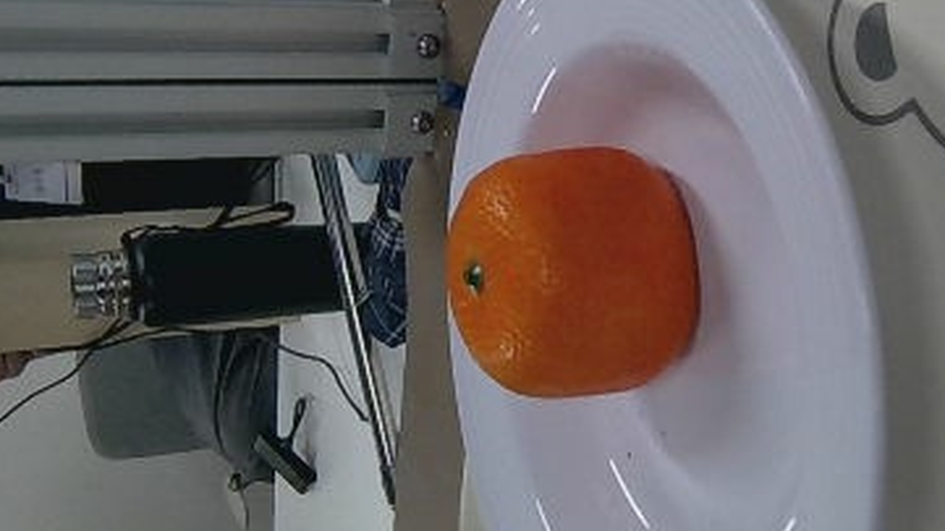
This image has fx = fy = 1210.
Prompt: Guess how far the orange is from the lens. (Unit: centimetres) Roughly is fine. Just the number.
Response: 31

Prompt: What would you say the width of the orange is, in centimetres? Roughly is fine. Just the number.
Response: 7

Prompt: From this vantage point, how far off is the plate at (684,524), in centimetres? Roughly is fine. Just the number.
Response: 35

